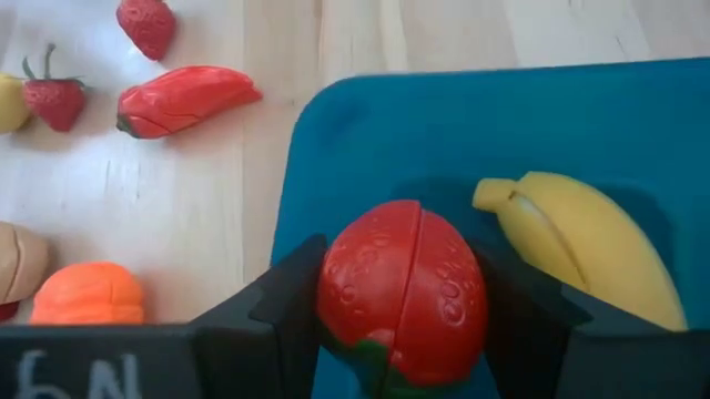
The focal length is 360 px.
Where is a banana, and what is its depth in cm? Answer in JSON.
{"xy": [572, 233], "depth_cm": 10.8}
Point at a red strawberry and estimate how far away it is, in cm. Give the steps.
Location: (56, 99)
Edge pixels: (29, 107), (67, 79)
Size in the image = √((67 − 29)² + (107 − 79)²) = 47 px
Physical size ≈ 3.0 cm
Distance from the camera = focal length × physical size ÷ size in the image = 360 × 3.0 ÷ 47 = 23.0 cm
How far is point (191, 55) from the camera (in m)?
0.225
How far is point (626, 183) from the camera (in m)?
0.132
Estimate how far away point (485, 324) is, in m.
0.079
